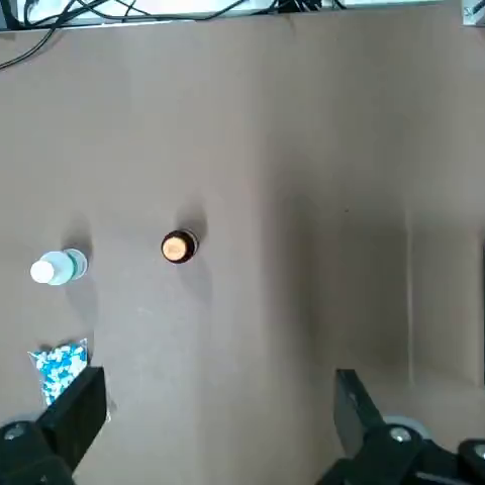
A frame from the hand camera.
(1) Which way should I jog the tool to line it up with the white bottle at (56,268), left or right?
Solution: left
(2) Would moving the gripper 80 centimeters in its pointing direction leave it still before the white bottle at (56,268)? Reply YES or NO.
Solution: NO
